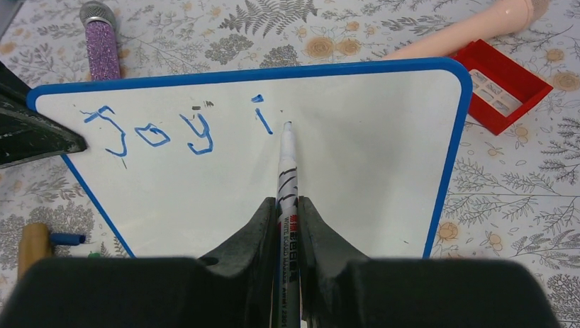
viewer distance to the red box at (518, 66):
0.340m
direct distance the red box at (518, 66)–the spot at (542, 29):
0.105m
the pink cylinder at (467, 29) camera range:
0.367m
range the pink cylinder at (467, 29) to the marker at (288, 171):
0.347m
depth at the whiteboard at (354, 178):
0.225m
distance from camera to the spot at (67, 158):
0.245m
